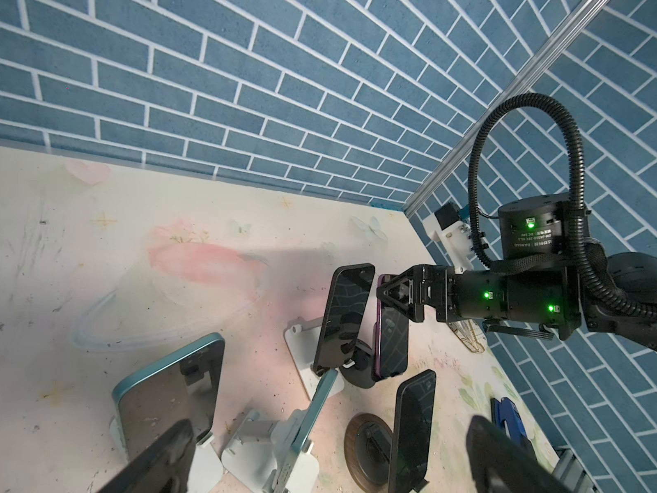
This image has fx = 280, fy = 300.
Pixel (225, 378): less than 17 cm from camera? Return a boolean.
false
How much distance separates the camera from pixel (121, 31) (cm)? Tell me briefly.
Close to 38.5 cm.
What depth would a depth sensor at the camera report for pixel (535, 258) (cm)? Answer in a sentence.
That's 25.6 cm.
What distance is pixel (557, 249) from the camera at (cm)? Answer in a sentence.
The depth is 25.1 cm.
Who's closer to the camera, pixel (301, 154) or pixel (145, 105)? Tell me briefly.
Looks like pixel (145, 105).
